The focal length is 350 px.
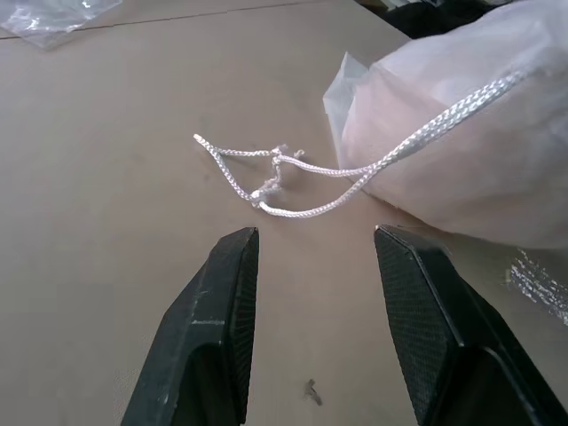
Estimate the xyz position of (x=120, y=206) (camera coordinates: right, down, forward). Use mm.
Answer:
(-74, -4, 157)

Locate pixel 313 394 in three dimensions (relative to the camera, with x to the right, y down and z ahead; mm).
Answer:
(10, 62, 120)

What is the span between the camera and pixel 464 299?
0.06m

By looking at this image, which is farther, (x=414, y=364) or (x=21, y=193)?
(x=21, y=193)

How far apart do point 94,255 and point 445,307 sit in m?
0.13

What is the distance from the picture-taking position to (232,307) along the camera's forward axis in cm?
6.5

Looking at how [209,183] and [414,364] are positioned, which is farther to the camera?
[209,183]

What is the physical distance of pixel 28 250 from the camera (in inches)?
5.10

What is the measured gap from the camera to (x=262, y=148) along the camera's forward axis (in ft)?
0.71

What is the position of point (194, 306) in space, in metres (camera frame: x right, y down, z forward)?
(-0.017, 0.017, 0.065)

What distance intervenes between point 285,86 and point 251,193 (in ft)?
0.41

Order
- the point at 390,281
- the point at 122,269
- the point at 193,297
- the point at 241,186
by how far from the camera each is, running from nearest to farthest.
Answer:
the point at 193,297 → the point at 390,281 → the point at 122,269 → the point at 241,186

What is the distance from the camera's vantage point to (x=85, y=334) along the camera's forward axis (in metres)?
0.12

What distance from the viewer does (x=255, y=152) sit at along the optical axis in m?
0.21

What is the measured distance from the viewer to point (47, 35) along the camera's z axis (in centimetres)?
21.5

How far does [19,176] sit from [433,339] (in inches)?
6.63

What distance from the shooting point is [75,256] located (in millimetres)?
135

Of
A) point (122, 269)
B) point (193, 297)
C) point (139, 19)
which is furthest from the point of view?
point (139, 19)

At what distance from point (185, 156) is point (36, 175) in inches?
2.71

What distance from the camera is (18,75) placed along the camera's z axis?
0.19 metres

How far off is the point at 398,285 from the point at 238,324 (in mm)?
40

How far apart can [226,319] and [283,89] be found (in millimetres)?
241

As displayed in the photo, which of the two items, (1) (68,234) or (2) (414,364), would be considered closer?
(2) (414,364)
